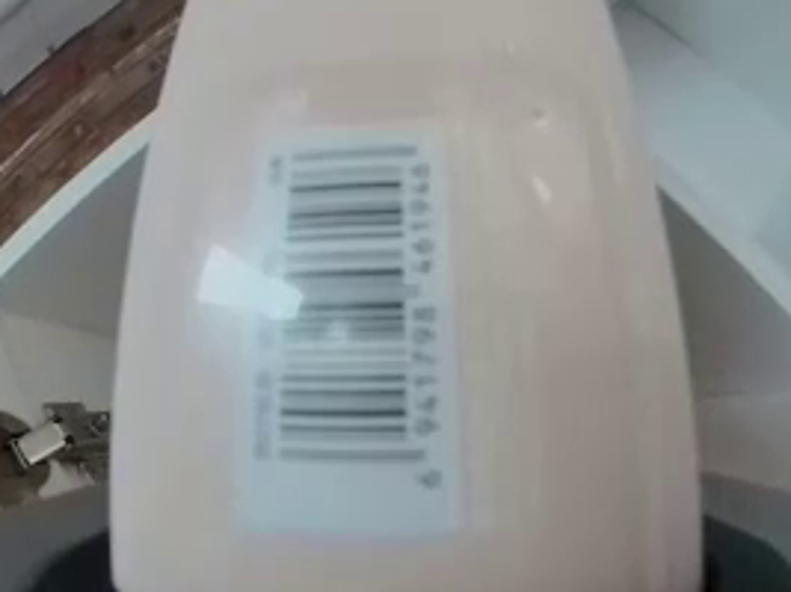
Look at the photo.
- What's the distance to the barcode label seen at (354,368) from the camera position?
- 6.9 cm
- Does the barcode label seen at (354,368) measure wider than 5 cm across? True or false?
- False
